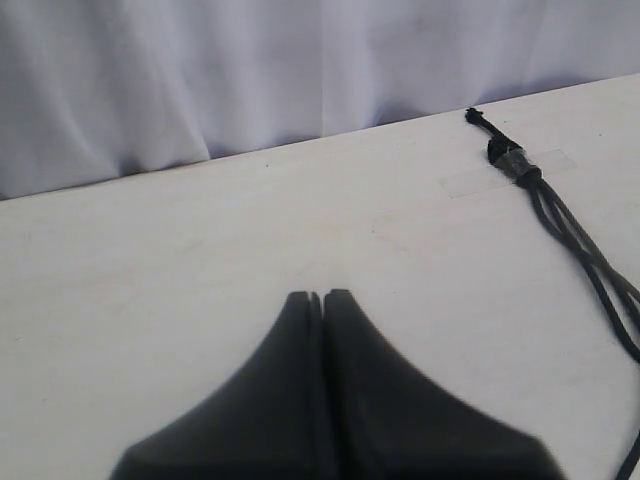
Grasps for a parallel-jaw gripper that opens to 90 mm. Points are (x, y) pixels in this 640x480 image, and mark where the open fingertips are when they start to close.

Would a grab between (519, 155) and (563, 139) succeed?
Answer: No

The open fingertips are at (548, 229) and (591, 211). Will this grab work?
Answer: No

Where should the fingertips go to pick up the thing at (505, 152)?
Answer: [[490, 168], [531, 155]]

